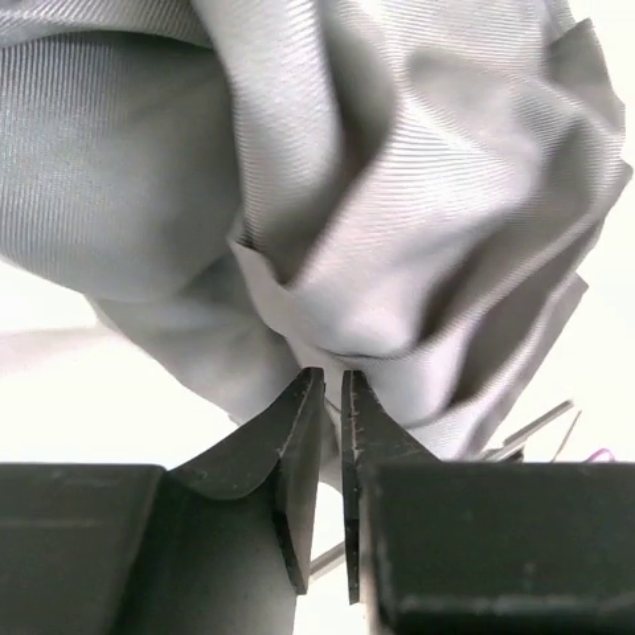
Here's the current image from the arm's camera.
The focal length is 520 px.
The clothing located at [274, 185] — how far ahead of the fingertips along the approach axis in cm? No need to be exact. Answer: Approx. 2 cm.
